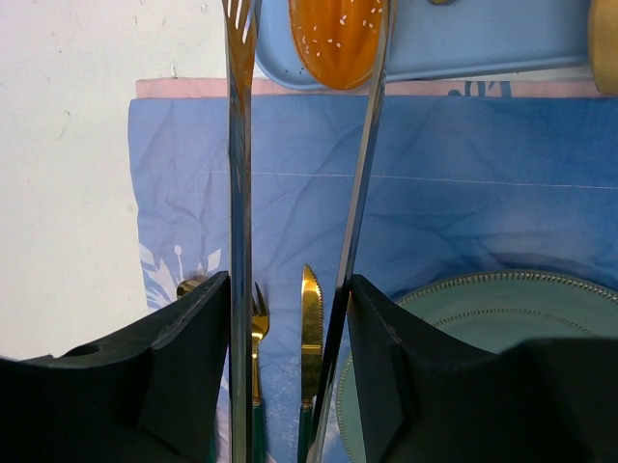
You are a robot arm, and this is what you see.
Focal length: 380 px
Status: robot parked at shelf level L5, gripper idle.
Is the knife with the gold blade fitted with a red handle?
No, the knife's handle is dark green.
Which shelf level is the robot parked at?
The robot is parked at shelf level L5.
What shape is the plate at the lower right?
Round
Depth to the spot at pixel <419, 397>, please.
The spot at pixel <419, 397> sits about 0.056 meters away.
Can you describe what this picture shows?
A gripper with two long metal fingers is over a blue cloth set with gold cutlery and a round plate, with bread on a blue tray at the top.
